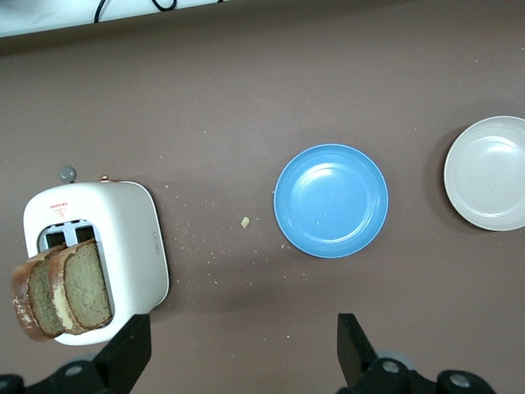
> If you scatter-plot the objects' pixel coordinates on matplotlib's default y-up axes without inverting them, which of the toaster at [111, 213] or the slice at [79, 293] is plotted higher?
the slice
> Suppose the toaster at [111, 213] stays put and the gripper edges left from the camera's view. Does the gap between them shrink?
yes
